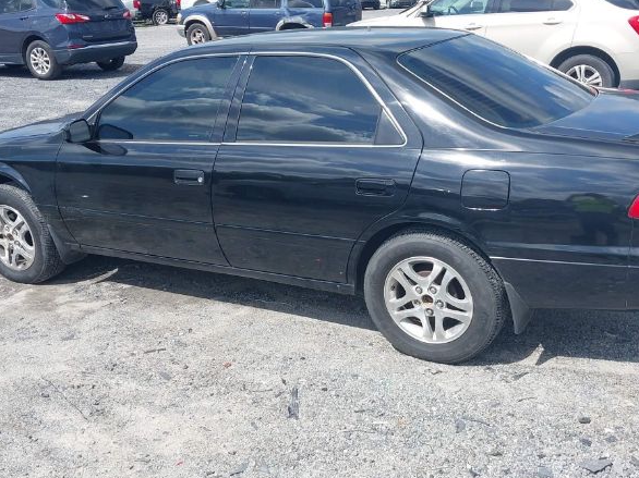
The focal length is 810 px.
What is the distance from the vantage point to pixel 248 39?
484 cm

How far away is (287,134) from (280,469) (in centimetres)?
184

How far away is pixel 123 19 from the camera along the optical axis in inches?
615

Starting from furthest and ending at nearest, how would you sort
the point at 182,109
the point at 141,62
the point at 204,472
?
1. the point at 141,62
2. the point at 182,109
3. the point at 204,472

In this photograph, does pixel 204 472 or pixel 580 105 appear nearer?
pixel 204 472

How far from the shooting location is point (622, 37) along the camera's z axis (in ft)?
32.5

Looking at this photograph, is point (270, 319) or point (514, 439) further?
point (270, 319)

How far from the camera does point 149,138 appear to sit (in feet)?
16.0

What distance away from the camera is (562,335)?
4.41 meters

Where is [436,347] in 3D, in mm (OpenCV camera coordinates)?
(599, 557, 4124)

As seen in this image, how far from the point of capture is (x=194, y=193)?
4.63 metres

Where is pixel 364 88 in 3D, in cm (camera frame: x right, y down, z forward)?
(24, -78, 421)

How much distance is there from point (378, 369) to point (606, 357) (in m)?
1.17

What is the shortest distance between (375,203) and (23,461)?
201 cm

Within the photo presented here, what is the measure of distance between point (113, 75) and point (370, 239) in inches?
508

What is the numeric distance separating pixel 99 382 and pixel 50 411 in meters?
0.31

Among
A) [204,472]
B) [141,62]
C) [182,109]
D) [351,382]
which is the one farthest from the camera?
[141,62]

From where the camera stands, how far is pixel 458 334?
4.05m

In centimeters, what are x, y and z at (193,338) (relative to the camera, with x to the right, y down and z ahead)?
(-72, 57, 467)

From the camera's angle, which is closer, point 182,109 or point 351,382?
point 351,382

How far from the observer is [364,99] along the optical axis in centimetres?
420

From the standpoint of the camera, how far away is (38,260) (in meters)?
5.46

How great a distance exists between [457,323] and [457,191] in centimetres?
70
